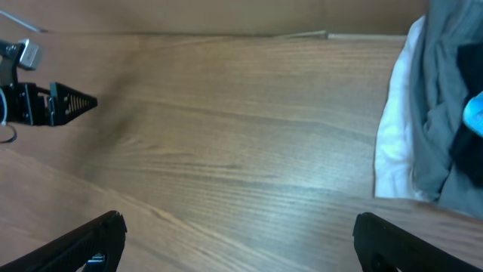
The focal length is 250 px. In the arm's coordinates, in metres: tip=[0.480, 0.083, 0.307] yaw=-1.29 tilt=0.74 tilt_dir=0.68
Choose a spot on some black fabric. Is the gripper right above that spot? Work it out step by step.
Black fabric: pixel (466, 148)
Where the gripper would land: (306, 203)
Gap right in the image ≈ 0.168 m
Gap up in the image ≈ 0.059 m
Image right, in the arm's axes = (cos(yaw), sin(yaw)) = (cos(-1.29), sin(-1.29)) = (0.277, -0.961)
Image up, in the arm's axes = (-sin(yaw), cos(yaw)) = (0.961, 0.277)
Move = gap right · image right + gap up · image up = 0.168 · (0.277, -0.961) + 0.059 · (0.961, 0.277) = (0.103, -0.145) m
New position = tip + move = (0.480, 0.083) + (0.103, -0.145) = (0.583, -0.062) m
Length of the move = √(0.103² + (-0.145)²) = 0.178 m
Lined up (within 0.02 m)? 0.178 ≥ 0.02, so no
